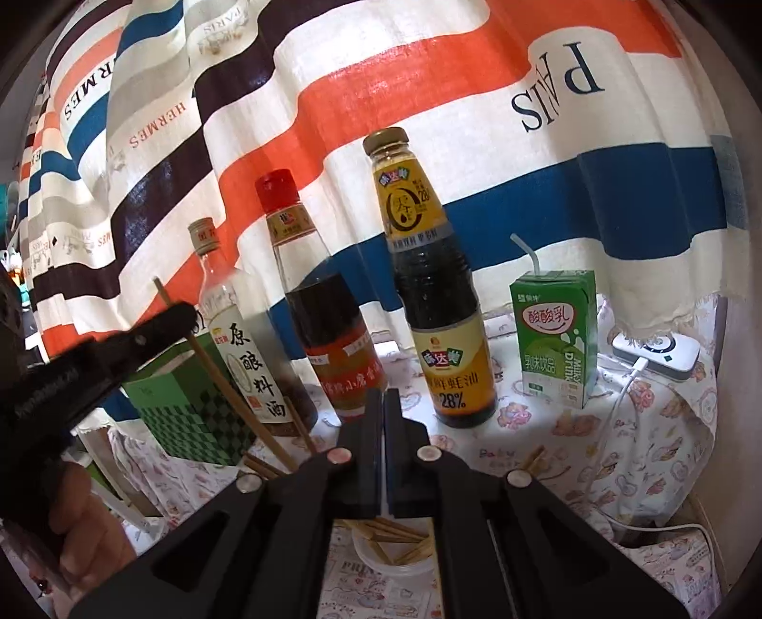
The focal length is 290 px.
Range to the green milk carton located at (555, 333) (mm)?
195
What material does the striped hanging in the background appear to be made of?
Woven fabric
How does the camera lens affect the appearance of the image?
The wide-angle lens visibly distorts the scene and darkens the corners.
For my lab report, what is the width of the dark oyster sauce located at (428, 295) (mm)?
56
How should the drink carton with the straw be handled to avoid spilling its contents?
Grip it gently and keep it upright.
